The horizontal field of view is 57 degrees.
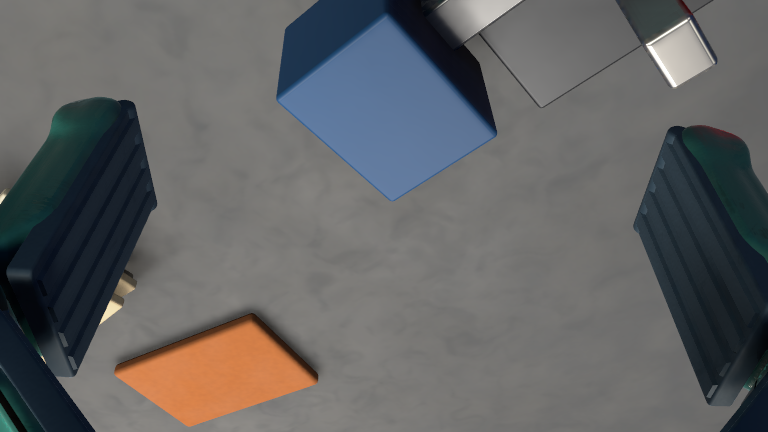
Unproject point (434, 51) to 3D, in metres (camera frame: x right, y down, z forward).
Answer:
(0.019, -0.061, 0.262)

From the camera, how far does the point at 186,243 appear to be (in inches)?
19.49

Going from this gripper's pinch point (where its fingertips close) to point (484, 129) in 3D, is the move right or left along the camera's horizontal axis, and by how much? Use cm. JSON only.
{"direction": "right", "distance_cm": 3.6}

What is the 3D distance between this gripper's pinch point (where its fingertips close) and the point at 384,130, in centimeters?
13.9

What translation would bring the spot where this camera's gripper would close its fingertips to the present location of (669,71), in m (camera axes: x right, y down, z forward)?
(0.074, -0.029, 0.053)

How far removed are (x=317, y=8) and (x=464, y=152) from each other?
8.4cm

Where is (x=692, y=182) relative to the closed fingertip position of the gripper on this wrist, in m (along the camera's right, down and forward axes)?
(0.049, 0.005, -0.018)

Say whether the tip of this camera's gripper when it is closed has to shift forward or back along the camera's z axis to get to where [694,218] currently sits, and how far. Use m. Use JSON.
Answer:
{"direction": "back", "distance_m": 0.020}

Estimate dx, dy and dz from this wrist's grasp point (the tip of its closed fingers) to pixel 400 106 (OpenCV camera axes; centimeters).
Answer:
(0.3, -3.1, 13.0)

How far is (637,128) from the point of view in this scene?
1.444 feet

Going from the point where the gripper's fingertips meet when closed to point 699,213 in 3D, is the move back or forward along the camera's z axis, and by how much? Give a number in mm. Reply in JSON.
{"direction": "back", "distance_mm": 22}

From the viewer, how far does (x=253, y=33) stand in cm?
38.6

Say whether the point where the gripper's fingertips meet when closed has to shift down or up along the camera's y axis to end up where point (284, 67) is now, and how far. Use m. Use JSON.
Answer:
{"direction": "up", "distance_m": 0.048}

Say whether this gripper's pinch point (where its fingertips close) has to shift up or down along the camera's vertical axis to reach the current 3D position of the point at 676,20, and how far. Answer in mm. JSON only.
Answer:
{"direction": "up", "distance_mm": 40}

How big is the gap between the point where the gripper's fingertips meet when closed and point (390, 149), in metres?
0.145

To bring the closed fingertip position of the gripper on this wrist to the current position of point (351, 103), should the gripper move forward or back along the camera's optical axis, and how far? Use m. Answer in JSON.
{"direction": "forward", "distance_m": 0.128}

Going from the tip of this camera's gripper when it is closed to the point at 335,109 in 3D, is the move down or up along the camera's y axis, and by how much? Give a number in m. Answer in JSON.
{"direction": "up", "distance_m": 0.030}

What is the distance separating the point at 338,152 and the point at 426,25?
0.060 metres

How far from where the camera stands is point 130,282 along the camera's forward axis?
47.7 cm
